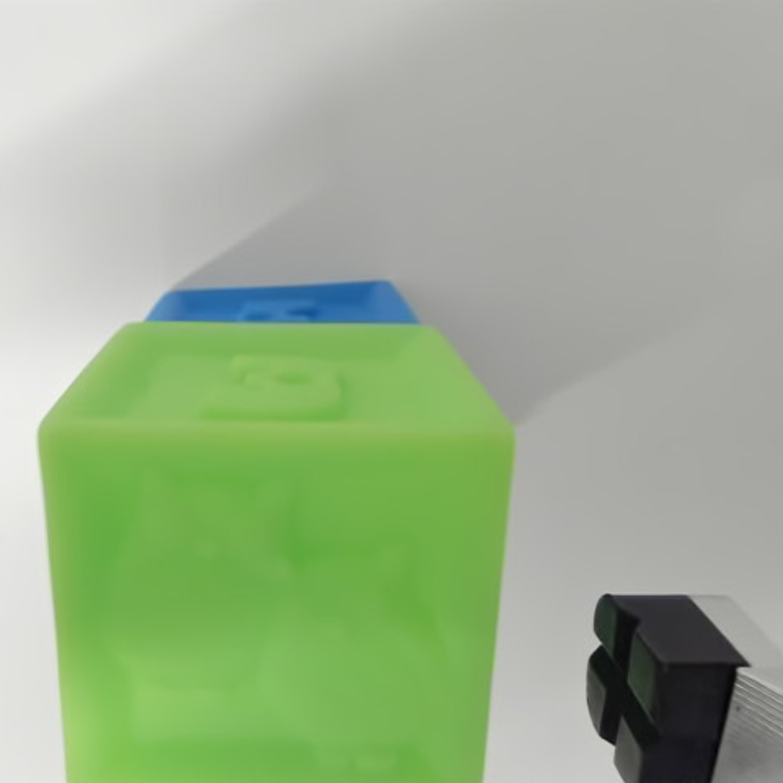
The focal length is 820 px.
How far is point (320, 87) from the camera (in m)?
0.182
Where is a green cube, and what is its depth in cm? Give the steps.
Position in the image: (278, 498)
Opposite edges: (51, 552), (501, 552)
Size in pixels = 501 - 51 = 450 px
Physical size ~ 5.4 cm
Depth = focal length * physical size / size in pixels = 820 * 5.4 / 450 = 9.8 cm
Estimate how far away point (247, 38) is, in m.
0.179
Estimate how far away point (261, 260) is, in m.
0.193
